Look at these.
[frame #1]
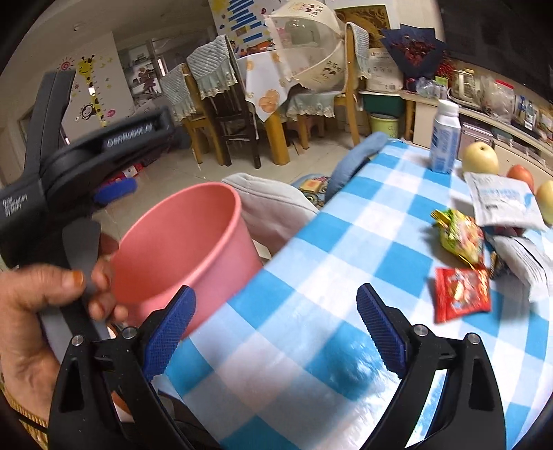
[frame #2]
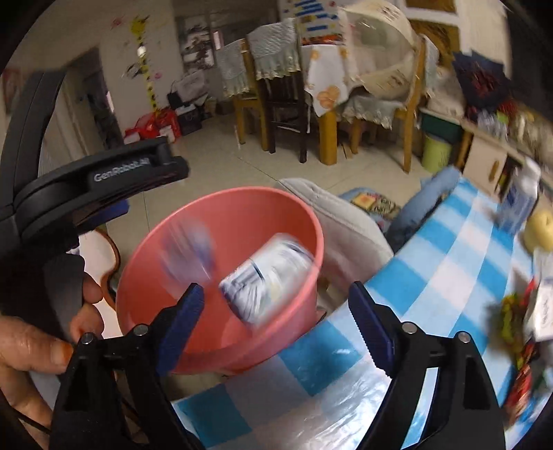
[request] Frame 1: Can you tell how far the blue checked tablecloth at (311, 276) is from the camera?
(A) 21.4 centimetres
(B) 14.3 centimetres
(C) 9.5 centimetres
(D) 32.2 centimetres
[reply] (A) 21.4 centimetres
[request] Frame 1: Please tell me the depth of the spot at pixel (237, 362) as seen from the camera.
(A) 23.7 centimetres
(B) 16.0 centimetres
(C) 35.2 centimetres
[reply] (B) 16.0 centimetres
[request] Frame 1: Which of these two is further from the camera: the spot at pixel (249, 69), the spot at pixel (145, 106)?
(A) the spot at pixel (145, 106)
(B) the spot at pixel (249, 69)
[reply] (A) the spot at pixel (145, 106)
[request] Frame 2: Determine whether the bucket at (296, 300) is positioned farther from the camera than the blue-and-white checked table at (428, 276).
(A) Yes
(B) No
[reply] (B) No
